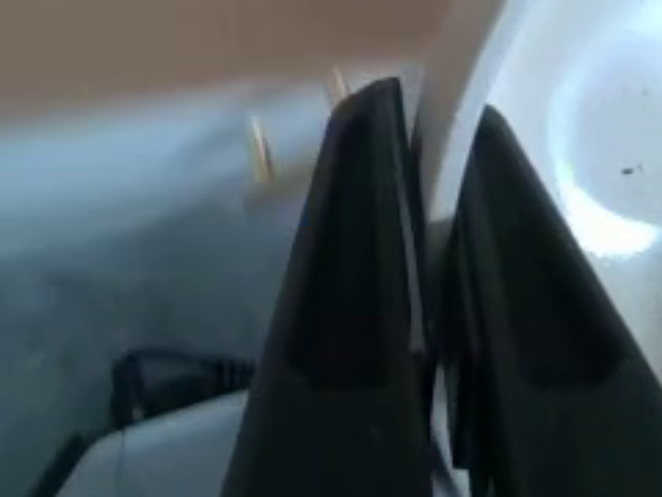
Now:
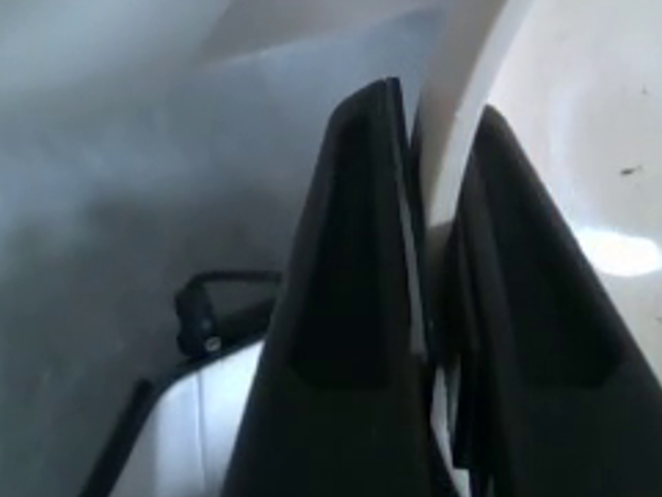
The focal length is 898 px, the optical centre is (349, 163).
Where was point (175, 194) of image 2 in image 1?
[125, 266]
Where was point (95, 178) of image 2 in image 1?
[58, 243]
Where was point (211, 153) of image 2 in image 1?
[163, 234]
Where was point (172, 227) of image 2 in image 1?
[118, 295]
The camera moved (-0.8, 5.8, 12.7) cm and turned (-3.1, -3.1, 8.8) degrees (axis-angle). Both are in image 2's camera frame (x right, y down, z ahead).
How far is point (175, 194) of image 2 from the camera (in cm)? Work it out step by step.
Match in image 1: (125, 266)
Lens distortion: small
Without the rotation = (125, 266) rotated by (3.1, 3.1, -8.8) degrees = (191, 245)
Disparity in y = 245 - 194 = 51 px
Pixels from centre = 245 - 163 = 82 px
Depth = (focal length * move down - pixels from centre * move ahead) / disparity = (898 * 5.8 - 82 * 12.7) / 51 = (5208.4 - 1041.4) / 51 = 4167 / 51 = 81.7 cm
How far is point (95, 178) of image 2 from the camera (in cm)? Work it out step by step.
Match in image 1: (58, 243)
Lens distortion: small
Without the rotation = (58, 243) rotated by (3.1, 3.1, -8.8) degrees = (123, 233)
Disparity in y = 233 - 178 = 55 px
Pixels from centre = 233 - 163 = 70 px
Depth = (focal length * move down - pixels from centre * move ahead) / disparity = (898 * 5.8 - 70 * 12.7) / 55 = (5208.4 - 889) / 55 = 4319.4 / 55 = 78.5 cm
